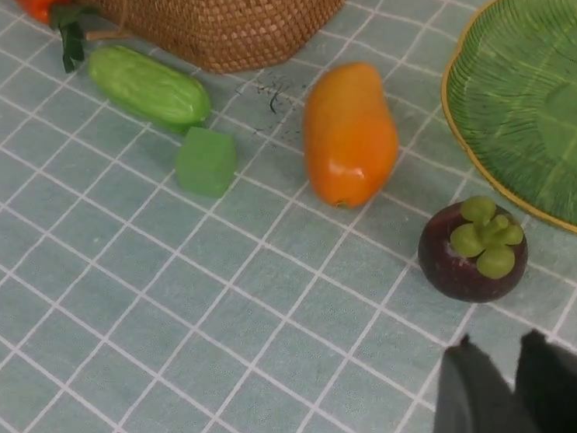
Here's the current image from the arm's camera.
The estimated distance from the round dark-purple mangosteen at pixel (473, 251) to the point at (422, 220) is 84 mm.
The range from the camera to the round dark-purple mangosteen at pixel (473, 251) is 426 mm.
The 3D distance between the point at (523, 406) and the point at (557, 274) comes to 401 mm.
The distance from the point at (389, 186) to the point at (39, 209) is 268 mm.
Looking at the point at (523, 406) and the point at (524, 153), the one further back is the point at (524, 153).
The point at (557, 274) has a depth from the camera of 477 mm.
